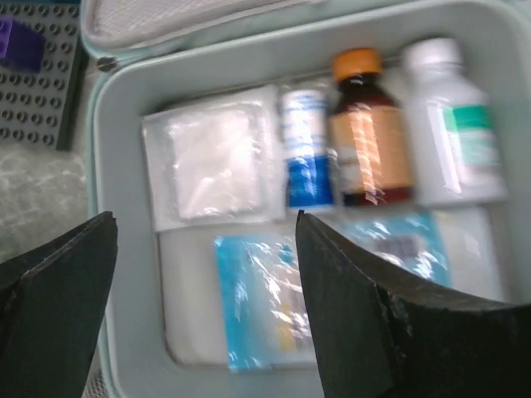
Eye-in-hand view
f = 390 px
length estimate for the white bottle at (x=454, y=145) (inches) = 3.9
camera depth of the medicine kit at (x=199, y=21) (inches) = 8.8
dist the medicine kit at (x=199, y=21) to the white bottle at (x=454, y=145) (inches) = 6.3
lens-to-white bottle at (x=454, y=145) distance (inches) = 8.6
